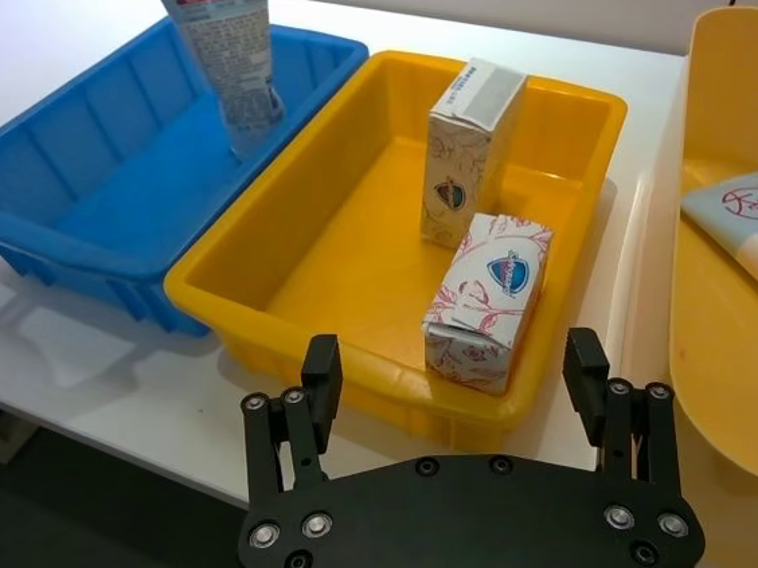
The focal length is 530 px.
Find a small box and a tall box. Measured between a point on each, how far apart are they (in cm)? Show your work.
Small box: at (487, 304), depth: about 19.1 cm
Tall box: at (471, 148), depth: about 27.0 cm
Offset in the image plane: about 7.7 cm
Depth offset = 27.0 - 19.1 = 7.9 cm
Straight-line distance = sqrt(offset in the image plane^2 + depth offset^2) = sqrt(7.7^2 + 7.9^2) = 11.0 cm
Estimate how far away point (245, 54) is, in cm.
31.0
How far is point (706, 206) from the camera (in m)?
0.342
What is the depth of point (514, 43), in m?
0.506
